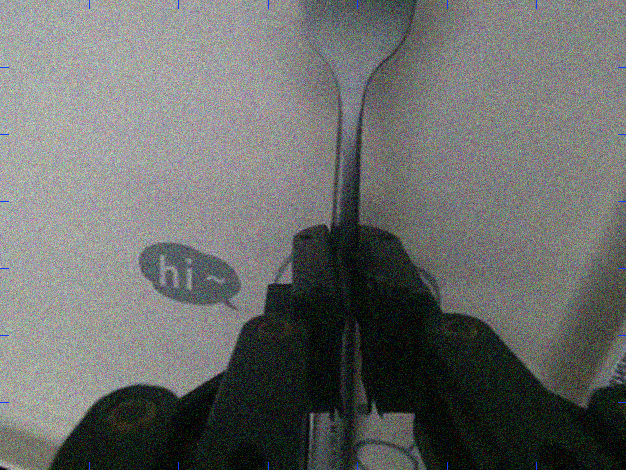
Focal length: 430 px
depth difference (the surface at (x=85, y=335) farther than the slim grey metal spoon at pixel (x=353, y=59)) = 7 centimetres
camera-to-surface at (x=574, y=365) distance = 12 centimetres
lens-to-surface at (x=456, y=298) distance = 12 centimetres
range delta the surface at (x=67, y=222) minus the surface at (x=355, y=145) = 5 centimetres
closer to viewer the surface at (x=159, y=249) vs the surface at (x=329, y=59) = the surface at (x=329, y=59)
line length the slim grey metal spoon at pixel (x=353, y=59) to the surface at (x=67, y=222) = 11 centimetres
